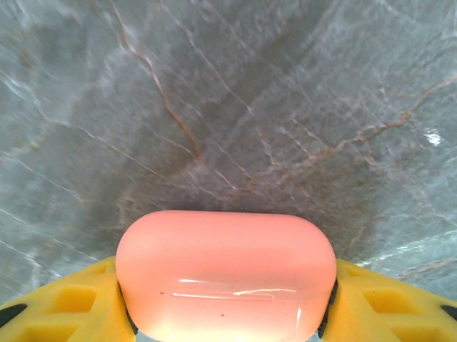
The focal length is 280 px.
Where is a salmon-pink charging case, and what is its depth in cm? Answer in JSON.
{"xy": [205, 276], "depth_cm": 6.6}
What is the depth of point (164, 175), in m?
0.08
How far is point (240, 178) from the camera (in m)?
0.08
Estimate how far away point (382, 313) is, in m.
0.06
